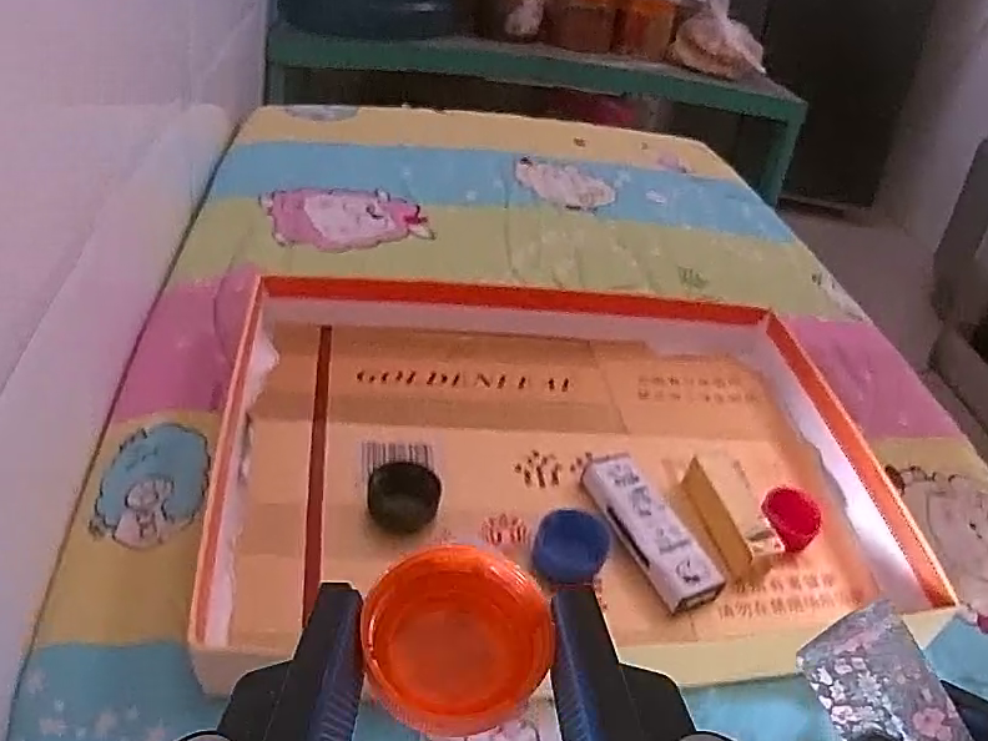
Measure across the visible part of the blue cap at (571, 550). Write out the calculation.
True span ≈ 3.0 cm
Edge pixels: (534, 538), (605, 562)
Span in pixels = √((605 - 534)² + (562 - 538)²) = 75 px
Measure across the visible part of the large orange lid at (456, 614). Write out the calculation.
True span ≈ 3.1 cm
Edge pixels: (456, 544), (456, 735)
Span in pixels = 735 - 544 = 191 px
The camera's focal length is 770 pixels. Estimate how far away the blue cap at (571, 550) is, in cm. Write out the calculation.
Distance from the camera = focal length · true span / span in pixels = 770 · 3.0 / 75 = 30.8 cm
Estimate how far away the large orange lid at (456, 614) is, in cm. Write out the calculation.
Distance from the camera = focal length · true span / span in pixels = 770 · 3.1 / 191 = 12.5 cm
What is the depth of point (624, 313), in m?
0.43
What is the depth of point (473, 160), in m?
0.66
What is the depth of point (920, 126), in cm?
202.7
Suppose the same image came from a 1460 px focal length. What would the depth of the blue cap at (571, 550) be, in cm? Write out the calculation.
Distance from the camera = focal length · true span / span in pixels = 1460 · 3.0 / 75 = 58.4 cm
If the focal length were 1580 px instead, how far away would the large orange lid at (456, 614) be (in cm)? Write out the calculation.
Distance from the camera = focal length · true span / span in pixels = 1580 · 3.1 / 191 = 25.6 cm
